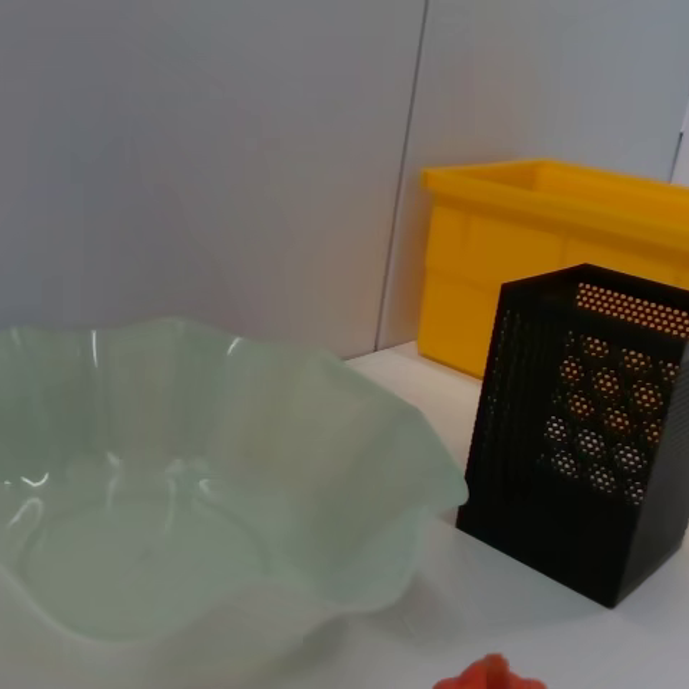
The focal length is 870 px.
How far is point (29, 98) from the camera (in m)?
0.358
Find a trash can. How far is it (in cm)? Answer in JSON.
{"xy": [560, 244], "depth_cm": 47.8}
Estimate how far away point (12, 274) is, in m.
0.377
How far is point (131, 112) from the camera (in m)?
0.393
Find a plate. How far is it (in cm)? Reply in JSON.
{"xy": [116, 487], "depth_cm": 37.4}
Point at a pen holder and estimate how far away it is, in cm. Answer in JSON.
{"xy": [597, 429], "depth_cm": 32.3}
